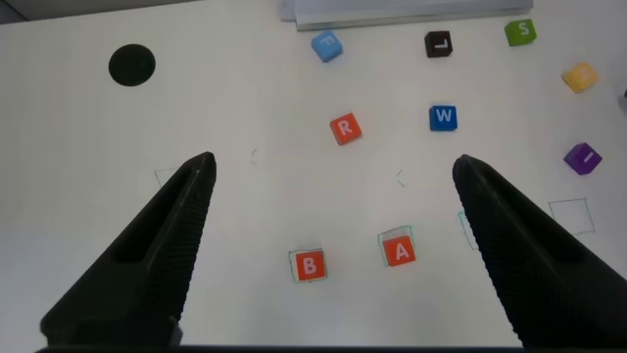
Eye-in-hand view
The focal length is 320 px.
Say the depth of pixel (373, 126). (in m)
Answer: The depth is 0.409 m.
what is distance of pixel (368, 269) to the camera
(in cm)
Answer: Estimated at 37.8 cm.
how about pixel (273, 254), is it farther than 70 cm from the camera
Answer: no
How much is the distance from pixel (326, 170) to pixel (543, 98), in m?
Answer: Around 0.317 m, point to point.
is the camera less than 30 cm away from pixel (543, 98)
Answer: no
